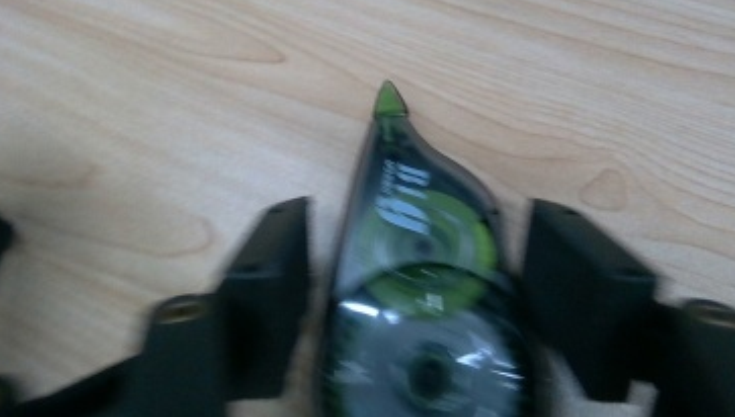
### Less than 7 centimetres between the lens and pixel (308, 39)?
no

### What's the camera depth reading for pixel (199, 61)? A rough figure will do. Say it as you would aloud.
fourteen centimetres

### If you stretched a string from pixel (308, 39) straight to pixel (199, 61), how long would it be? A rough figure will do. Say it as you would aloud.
four centimetres

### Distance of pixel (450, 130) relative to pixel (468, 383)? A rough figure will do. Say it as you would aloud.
eight centimetres

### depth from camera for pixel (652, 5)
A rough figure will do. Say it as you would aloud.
fifteen centimetres

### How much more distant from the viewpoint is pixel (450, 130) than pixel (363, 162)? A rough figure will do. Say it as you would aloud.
four centimetres

